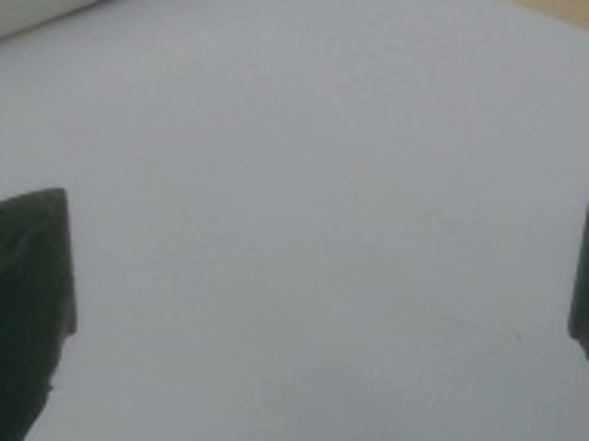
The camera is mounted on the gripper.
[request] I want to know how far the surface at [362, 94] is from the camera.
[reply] 35 cm
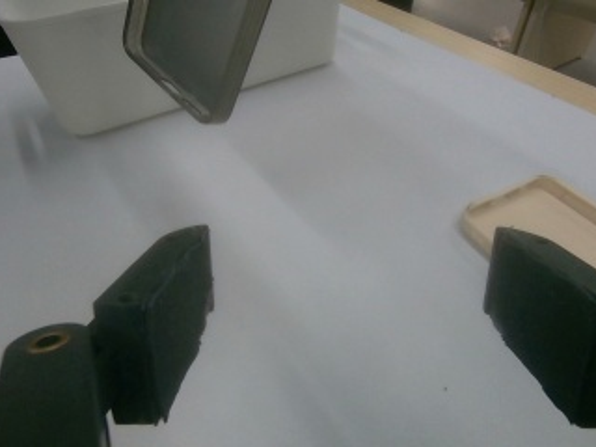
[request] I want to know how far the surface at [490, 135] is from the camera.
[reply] 32 cm
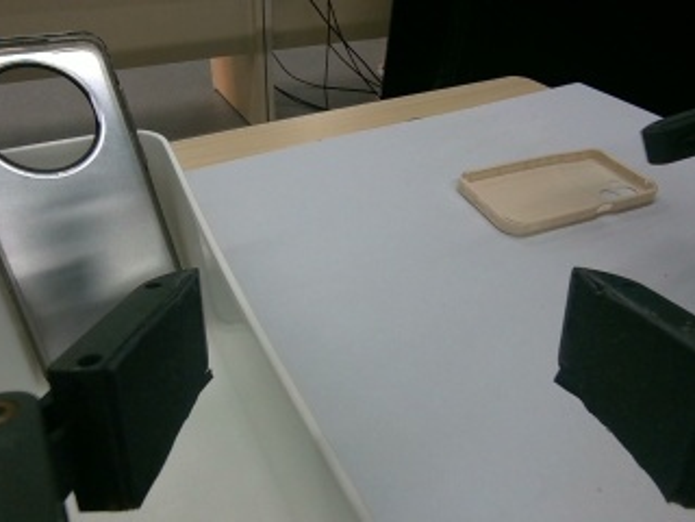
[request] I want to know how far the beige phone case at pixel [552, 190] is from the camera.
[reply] 42 cm
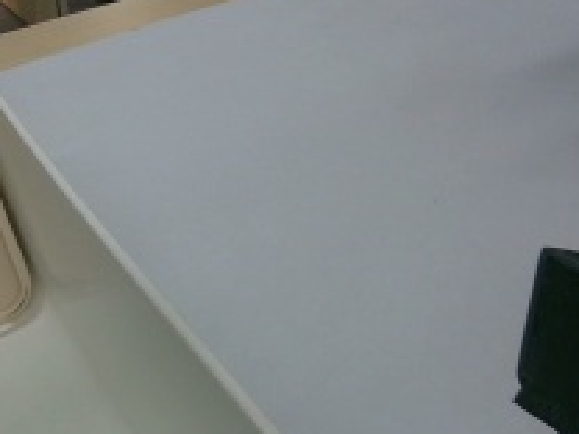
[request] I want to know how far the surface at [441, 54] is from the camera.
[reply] 46 cm
